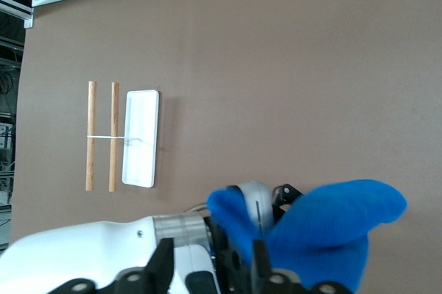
Distance from the claw tips to the towel at 333,224 is estimated at 11.1 centimetres.
